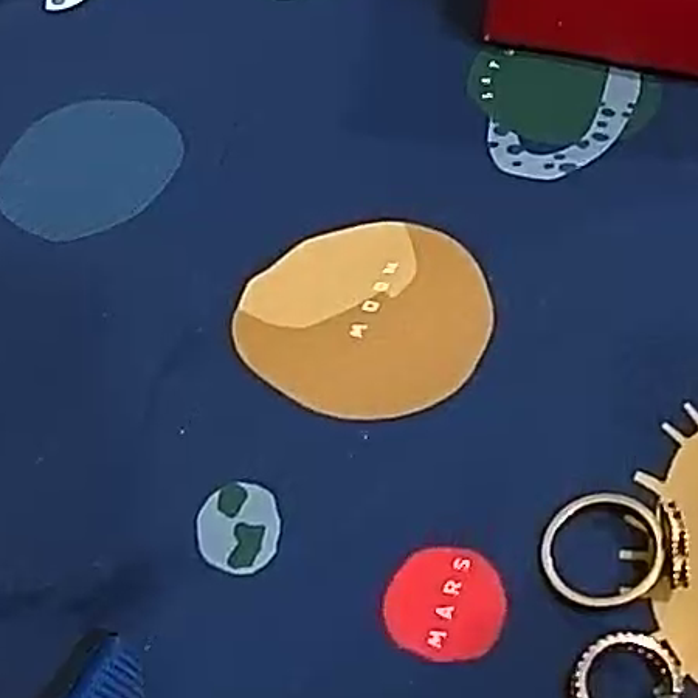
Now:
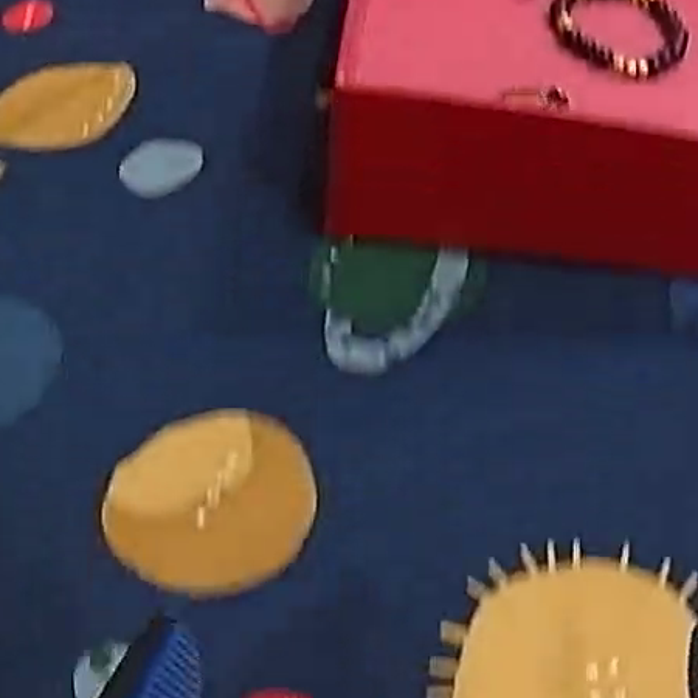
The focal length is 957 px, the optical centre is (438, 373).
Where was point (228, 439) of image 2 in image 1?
[386, 248]
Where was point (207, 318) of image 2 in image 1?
[352, 122]
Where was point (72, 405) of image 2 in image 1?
[195, 210]
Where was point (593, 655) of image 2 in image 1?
out of view
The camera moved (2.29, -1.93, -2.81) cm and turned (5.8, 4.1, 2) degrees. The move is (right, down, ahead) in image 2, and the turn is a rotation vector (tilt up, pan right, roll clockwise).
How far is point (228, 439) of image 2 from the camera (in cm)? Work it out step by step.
Match in image 1: (386, 248)
Lens distortion: small
With the camera's turn undone = (386, 248) rotated by (-5.8, -4.1, -2) degrees = (315, 348)
Disparity in y = 348 - 439 = -91 px
Pixels from centre = 348 - 373 = -25 px
Depth = (focal length * move down - pixels from centre * move ahead) / disparity = (957 * (-1.93) - (-25) * (-2.81)) / (-91) = (-1847.01 - 70.25) / (-91) = -1917.26 / (-91) = 21.1 cm
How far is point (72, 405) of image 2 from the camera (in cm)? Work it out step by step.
Match in image 1: (195, 210)
Lens distortion: too large to triangulate
Estimated depth: about 21.0 cm
